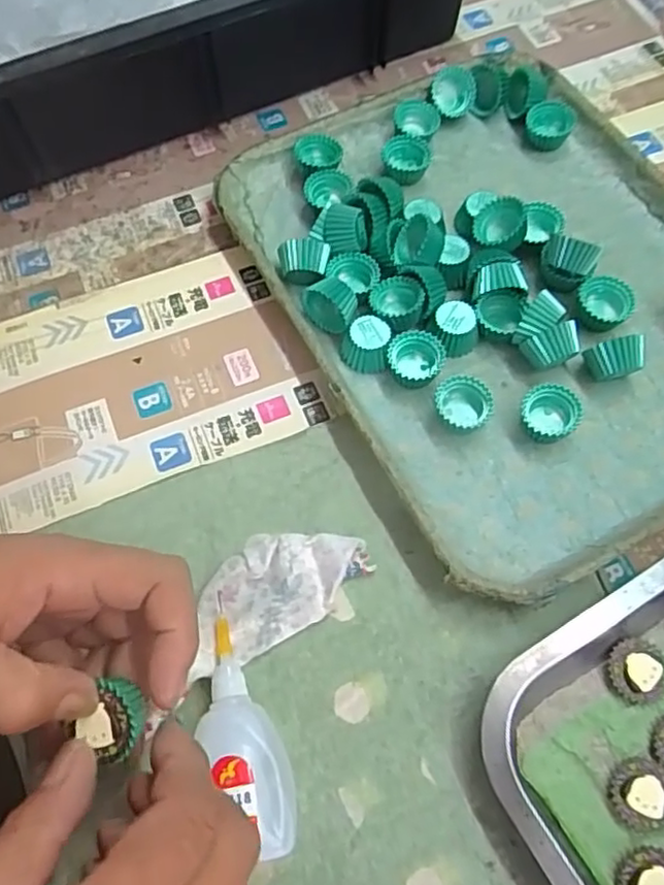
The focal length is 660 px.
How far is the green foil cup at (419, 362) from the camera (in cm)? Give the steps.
Edge pixels: (386, 358), (445, 358)
True size ≈ 3.4 cm
Size in the image = 445 − 386 = 59 px
Depth = focal length × true size / size in the image = 660 × 3.4 / 59 = 38.0 cm
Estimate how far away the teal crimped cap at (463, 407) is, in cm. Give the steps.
Edge pixels: (434, 403), (493, 403)
True size ≈ 3.3 cm
Size in the image = 493 − 434 = 59 px
Depth = focal length × true size / size in the image = 660 × 3.3 / 59 = 36.9 cm
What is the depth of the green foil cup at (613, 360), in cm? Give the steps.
Edge pixels: (583, 364), (645, 350)
True size ≈ 3.5 cm
Size in the image = √((645 − 583)² + (364 − 350)²) = 64 px
Depth = focal length × true size / size in the image = 660 × 3.5 / 64 = 36.1 cm
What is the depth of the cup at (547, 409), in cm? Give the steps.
Edge pixels: (519, 413), (582, 413)
True size ≈ 3.4 cm
Size in the image = 582 − 519 = 63 px
Depth = focal length × true size / size in the image = 660 × 3.4 / 63 = 35.6 cm
